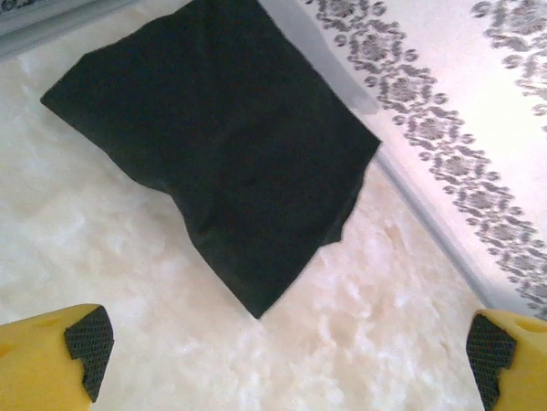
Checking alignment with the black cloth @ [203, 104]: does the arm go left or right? Left
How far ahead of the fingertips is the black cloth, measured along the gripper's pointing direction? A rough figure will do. 21 centimeters
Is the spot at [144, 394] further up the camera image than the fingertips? No
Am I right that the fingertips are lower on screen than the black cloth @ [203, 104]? Yes
